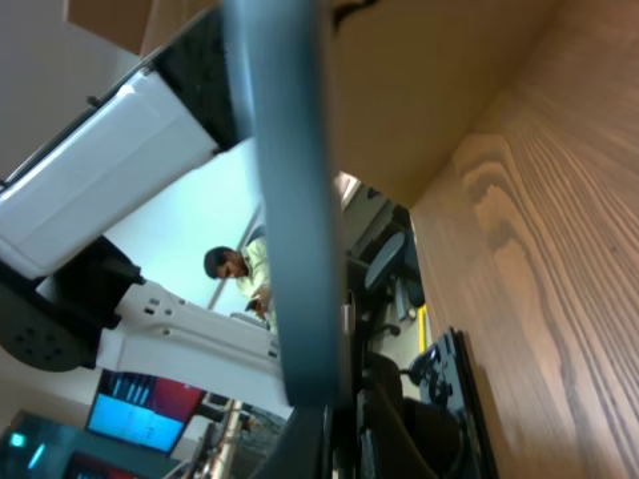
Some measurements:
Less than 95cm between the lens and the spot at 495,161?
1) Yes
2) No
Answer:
1) Yes
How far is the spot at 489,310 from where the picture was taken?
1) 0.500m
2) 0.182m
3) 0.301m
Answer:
1) 0.500m
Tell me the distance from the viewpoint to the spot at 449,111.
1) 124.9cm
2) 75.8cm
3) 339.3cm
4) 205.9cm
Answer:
2) 75.8cm
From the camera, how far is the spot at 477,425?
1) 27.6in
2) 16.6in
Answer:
2) 16.6in
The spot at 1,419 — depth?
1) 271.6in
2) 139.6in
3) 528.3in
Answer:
2) 139.6in
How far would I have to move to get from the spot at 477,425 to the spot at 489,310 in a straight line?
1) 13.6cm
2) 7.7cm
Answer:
1) 13.6cm
